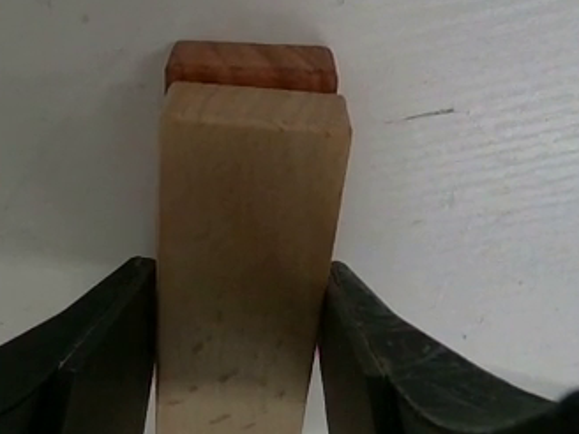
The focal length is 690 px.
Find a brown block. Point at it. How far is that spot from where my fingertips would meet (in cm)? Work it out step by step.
Where the fingertips would meet: pixel (233, 272), depth ≈ 14.9 cm
Brown block: pixel (242, 64), depth ≈ 12.2 cm
Forward = object depth − fingertip depth = 12.2 − 14.9 = -2.7 cm
Right of the fingertips ≈ 0.3 cm
Down from the fingertips ≈ -4.0 cm
Straight-line distance = √(forward² + right² + down²) = √((-2.7)² + 0.3² + (-4.0)²) = 4.8 cm
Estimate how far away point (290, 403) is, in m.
0.139
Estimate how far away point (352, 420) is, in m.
0.083
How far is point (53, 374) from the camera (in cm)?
8.4
